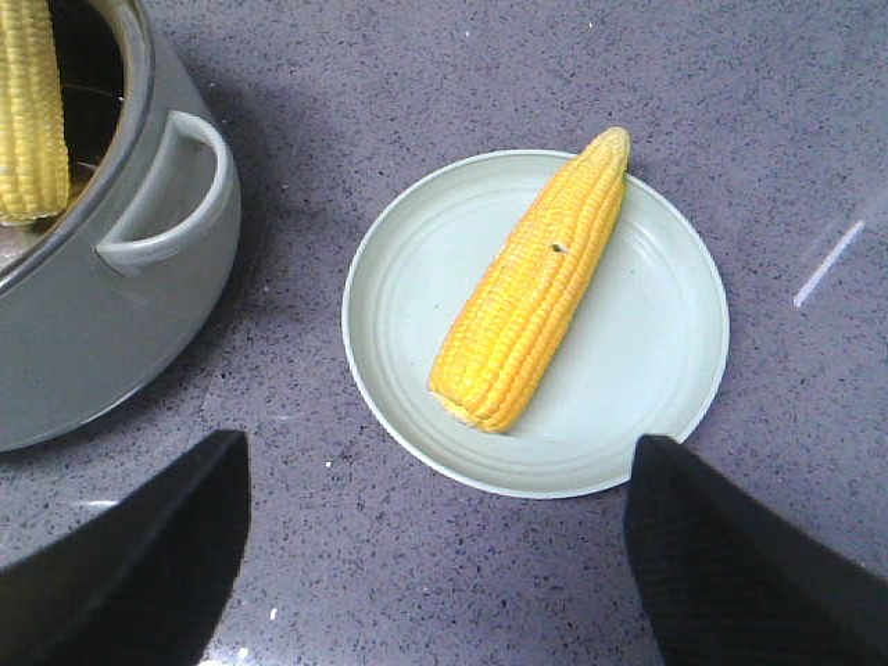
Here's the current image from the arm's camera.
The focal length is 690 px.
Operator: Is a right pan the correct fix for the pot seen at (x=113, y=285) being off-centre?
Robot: No.
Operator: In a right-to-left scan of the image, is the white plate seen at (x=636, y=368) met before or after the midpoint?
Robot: Before.
